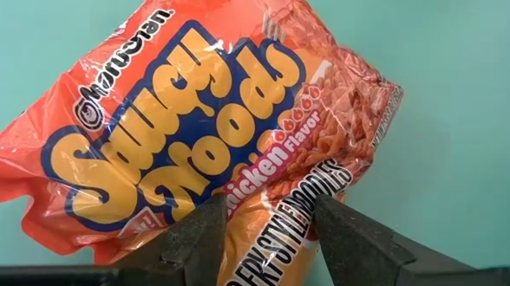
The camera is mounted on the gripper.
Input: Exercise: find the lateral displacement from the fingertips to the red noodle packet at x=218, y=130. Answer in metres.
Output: left by 0.020
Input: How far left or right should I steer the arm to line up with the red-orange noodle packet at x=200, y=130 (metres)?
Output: left by 0.026
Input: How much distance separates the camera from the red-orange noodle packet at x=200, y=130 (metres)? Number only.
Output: 0.101
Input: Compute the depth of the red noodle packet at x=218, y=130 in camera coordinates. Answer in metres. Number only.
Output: 0.102
